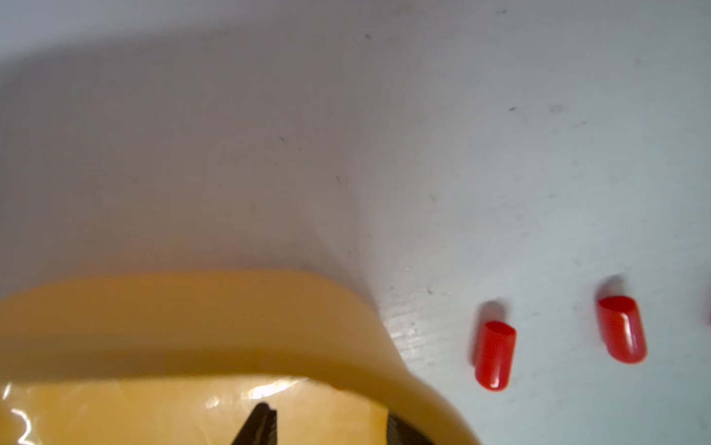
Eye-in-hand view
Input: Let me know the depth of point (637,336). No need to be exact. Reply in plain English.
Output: It's 13 cm away.
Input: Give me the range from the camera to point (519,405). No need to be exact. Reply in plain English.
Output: I'd estimate 14 cm.
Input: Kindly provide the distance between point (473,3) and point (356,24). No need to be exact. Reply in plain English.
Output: Roughly 4 cm in a straight line.
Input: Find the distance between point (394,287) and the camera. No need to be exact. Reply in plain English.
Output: Point (394,287) sits about 12 cm away.
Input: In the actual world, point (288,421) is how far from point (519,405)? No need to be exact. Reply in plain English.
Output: It comes to 10 cm.
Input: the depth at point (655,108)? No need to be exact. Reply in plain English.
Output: Roughly 12 cm from the viewpoint.
